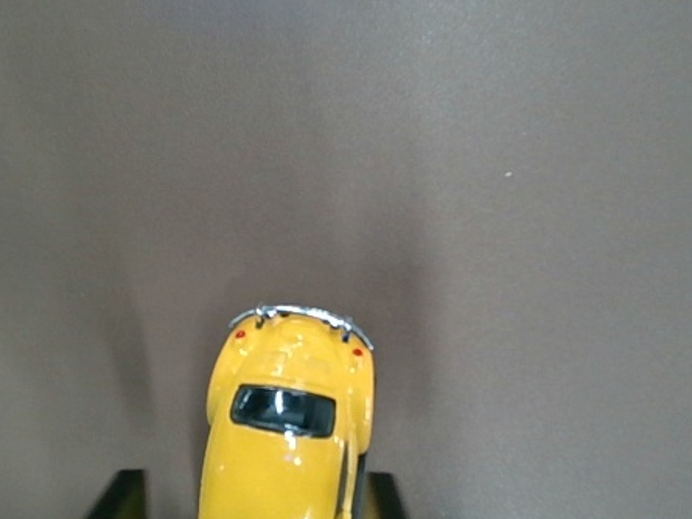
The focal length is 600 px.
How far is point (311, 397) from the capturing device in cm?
14.8

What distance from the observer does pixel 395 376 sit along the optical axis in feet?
0.576

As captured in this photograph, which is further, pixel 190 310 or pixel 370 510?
pixel 190 310

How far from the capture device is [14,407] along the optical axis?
180 mm

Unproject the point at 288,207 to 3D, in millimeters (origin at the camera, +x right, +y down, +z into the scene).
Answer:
(-17, -15, 173)

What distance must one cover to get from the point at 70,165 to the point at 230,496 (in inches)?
4.19

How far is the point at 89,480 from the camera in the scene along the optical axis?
0.181 m

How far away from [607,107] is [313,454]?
0.396 feet

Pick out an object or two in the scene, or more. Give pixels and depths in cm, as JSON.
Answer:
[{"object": "yellow beetle car", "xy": [282, 507], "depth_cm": 14.3}]

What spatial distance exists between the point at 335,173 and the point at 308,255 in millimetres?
25

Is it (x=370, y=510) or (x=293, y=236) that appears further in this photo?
(x=293, y=236)

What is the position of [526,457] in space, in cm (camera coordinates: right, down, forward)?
(5.2, 5.8, 17.6)

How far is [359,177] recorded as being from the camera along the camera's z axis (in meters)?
0.172

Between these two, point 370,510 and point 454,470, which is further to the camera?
point 454,470

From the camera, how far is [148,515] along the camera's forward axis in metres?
0.181

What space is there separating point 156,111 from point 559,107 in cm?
11.3

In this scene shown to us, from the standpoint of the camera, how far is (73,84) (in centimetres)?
17.3

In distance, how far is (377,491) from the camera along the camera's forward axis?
141mm
